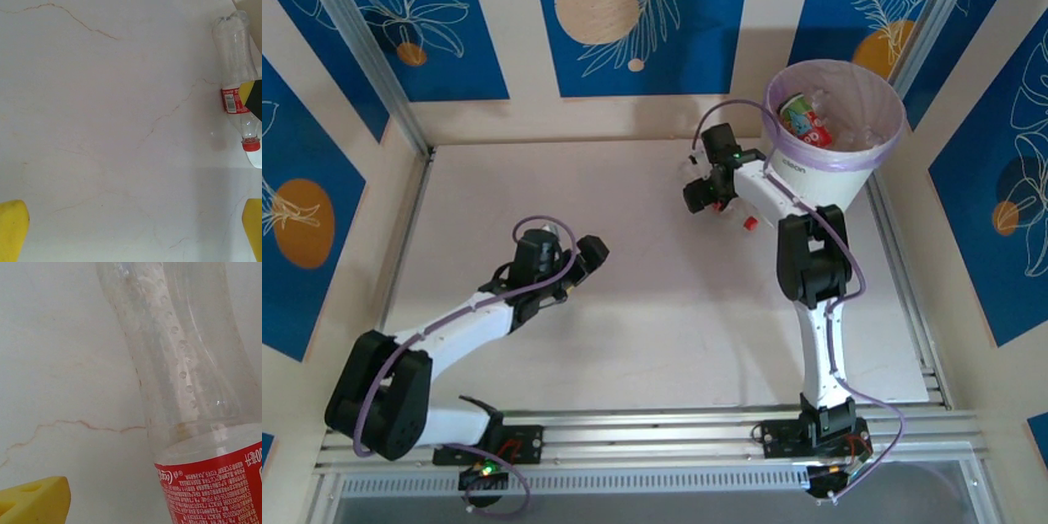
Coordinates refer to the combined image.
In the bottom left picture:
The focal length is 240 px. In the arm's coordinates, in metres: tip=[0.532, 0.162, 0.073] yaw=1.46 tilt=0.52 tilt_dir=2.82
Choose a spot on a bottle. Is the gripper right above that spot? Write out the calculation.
Bottle: pixel (196, 392)
Spot straight below the gripper: (167, 487)
Offset right in the image ≈ 0.024 m
Offset up in the image ≈ 0.043 m
Image right, in the arm's axes = (cos(yaw), sin(yaw)) = (cos(1.46), sin(1.46)) = (0.111, 0.994)
Image up, in the arm's axes = (-sin(yaw), cos(yaw)) = (-0.994, 0.111)
Move = offset right × image right + offset up × image up = 0.024 × (0.111, 0.994) + 0.043 × (-0.994, 0.111) = (-0.040, 0.029) m
Target = tip + move = (0.532, 0.162) + (-0.040, 0.029) = (0.492, 0.191) m
Length of the move = √((-0.040)² + 0.029²) = 0.049 m
Lined up (within 0.02 m)? 0.049 ≥ 0.02, so no
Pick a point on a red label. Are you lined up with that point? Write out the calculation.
Red label: pixel (221, 495)
Spot straight below the gripper: (167, 487)
Offset right in the image ≈ 0.020 m
Offset up in the image ≈ -0.001 m
Image right, in the arm's axes = (cos(yaw), sin(yaw)) = (cos(1.46), sin(1.46)) = (0.111, 0.994)
Image up, in the arm's axes = (-sin(yaw), cos(yaw)) = (-0.994, 0.111)
Move = offset right × image right + offset up × image up = 0.020 × (0.111, 0.994) + (-0.001) × (-0.994, 0.111) = (0.003, 0.020) m
Target = tip + move = (0.532, 0.162) + (0.003, 0.020) = (0.535, 0.182) m
Length of the move = √(0.003² + 0.020²) = 0.02022 m
Lined up (within 0.02 m)? 0.02022 ≥ 0.02, so no
